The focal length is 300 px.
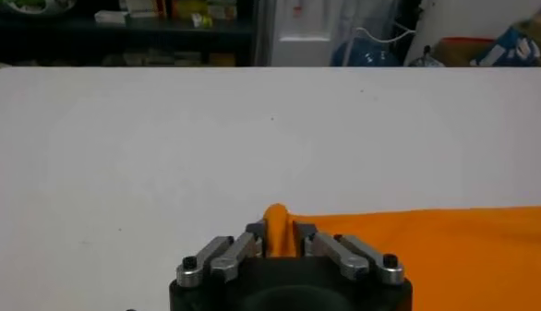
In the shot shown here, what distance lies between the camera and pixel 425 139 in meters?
0.326

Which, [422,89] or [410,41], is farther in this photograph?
[410,41]

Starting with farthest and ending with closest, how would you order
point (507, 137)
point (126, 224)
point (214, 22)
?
point (214, 22) > point (507, 137) > point (126, 224)

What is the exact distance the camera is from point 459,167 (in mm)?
297

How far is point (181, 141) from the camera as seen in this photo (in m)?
0.293

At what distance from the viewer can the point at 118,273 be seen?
0.193 metres

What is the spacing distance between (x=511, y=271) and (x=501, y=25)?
2217 millimetres

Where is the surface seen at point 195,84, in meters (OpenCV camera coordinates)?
(-0.093, -0.088, 0.373)

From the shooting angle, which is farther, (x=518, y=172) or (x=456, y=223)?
(x=518, y=172)

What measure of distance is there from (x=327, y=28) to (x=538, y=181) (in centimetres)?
125.0

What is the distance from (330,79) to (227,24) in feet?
3.921

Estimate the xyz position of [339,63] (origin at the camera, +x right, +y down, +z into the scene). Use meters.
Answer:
(0.358, -0.482, 1.589)

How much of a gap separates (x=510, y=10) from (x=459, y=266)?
2224 mm

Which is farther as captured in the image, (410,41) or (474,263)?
(410,41)

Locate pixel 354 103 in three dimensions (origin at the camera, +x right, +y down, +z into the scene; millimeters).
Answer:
(101, -62, 368)

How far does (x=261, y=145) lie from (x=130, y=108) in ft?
0.498

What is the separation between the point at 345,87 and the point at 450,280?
249 mm

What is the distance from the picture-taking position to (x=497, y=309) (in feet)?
0.744

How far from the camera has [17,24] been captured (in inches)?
48.50

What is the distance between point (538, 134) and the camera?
1.151 ft

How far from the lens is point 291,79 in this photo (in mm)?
400

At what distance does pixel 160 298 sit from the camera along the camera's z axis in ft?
0.602

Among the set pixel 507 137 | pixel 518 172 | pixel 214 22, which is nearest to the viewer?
pixel 518 172
